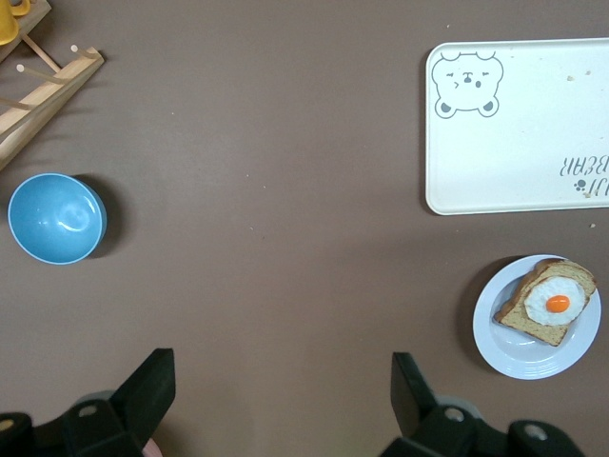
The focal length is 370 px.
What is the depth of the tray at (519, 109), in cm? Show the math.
True span ~ 26.7 cm
Opposite edges: (515, 42), (520, 210)
Span in pixels = sqrt((520 - 515)**2 + (210 - 42)**2) = 168 px
Depth = focal length * true span / span in pixels = 370 * 26.7 / 168 = 58.8 cm
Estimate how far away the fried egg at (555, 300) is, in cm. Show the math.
True span ~ 9.5 cm
Opposite edges: (524, 300), (584, 300)
Span in pixels = 584 - 524 = 60 px
Depth = focal length * true span / span in pixels = 370 * 9.5 / 60 = 58.6 cm
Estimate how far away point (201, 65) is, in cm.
56.1
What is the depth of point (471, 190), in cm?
60.6
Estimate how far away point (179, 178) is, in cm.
58.5
